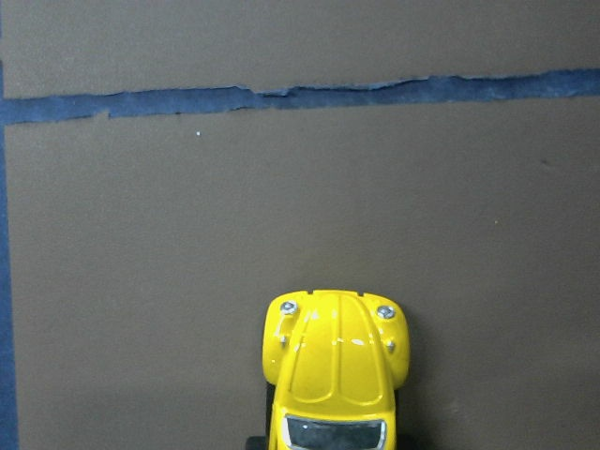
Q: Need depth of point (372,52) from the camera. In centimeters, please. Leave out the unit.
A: 16
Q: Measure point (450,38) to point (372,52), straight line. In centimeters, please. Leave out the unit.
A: 3
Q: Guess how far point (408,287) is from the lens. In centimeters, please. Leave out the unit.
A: 16
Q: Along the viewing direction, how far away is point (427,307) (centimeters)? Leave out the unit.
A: 16
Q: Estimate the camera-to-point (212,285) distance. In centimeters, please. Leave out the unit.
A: 16
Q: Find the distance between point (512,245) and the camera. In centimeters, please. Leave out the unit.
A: 15
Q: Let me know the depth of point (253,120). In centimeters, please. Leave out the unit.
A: 16
